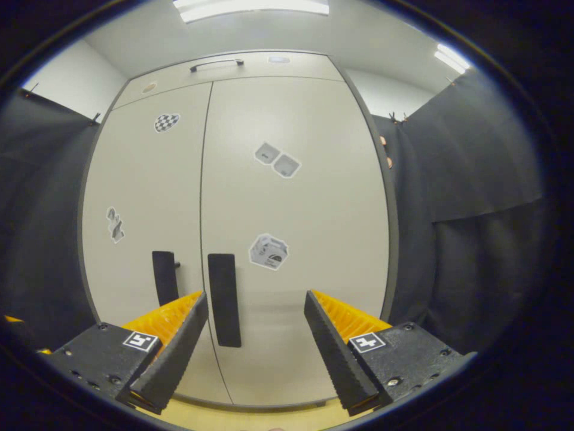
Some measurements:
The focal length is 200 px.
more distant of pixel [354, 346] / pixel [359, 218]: pixel [359, 218]
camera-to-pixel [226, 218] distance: 22.7 cm
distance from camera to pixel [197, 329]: 10.3 cm
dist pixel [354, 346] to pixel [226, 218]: 20.5 cm
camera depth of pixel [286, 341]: 21.4 cm
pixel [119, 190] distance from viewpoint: 21.0 cm
